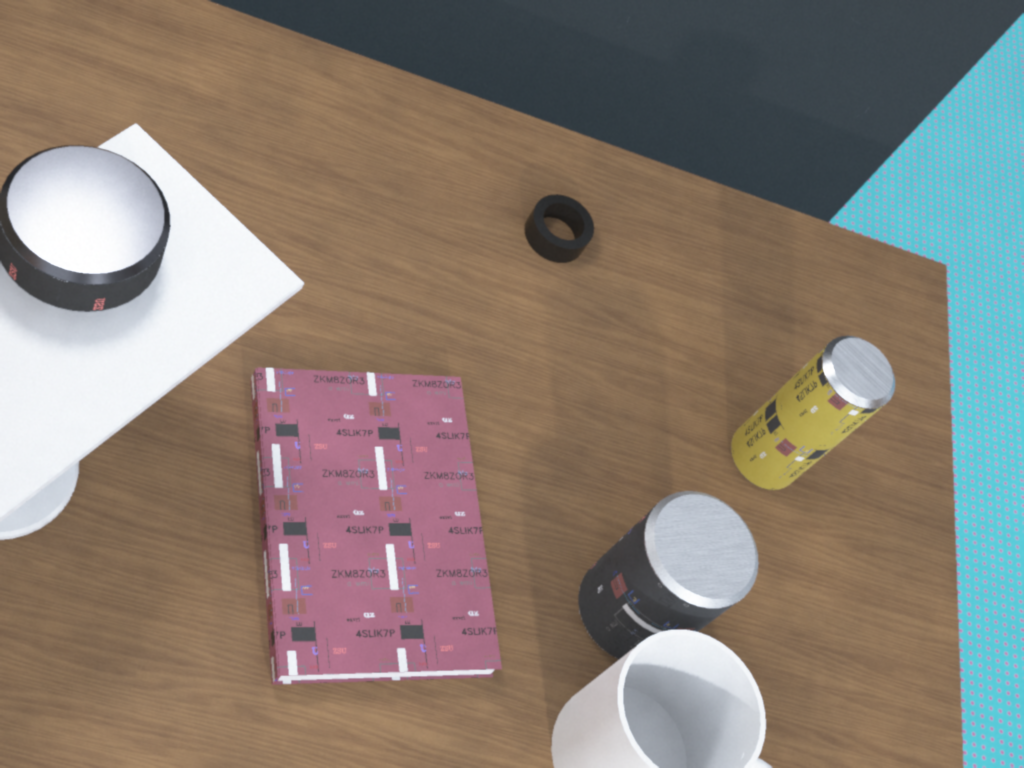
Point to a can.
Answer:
[82, 227]

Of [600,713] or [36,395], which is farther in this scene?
[600,713]

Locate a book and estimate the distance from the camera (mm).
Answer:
(370,528), 914 mm

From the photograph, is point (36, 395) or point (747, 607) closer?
point (36, 395)

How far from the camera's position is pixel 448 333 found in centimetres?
102.4

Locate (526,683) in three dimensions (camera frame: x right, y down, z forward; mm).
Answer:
(9, 184, 920)

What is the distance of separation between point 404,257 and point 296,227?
77mm

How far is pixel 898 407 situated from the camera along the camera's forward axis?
1137mm

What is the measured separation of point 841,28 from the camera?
1.30m

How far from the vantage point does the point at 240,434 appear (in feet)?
3.06

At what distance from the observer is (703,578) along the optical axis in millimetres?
869

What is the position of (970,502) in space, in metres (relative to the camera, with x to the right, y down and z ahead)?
(0.622, 0.161, 2.035)

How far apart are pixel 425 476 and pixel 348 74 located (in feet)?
1.09

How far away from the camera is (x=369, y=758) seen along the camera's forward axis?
0.86 meters

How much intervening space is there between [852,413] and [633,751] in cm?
27.4

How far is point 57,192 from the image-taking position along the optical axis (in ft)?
2.49

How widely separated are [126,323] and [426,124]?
15.40 inches

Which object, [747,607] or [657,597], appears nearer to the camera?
[657,597]

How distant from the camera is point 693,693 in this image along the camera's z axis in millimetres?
909
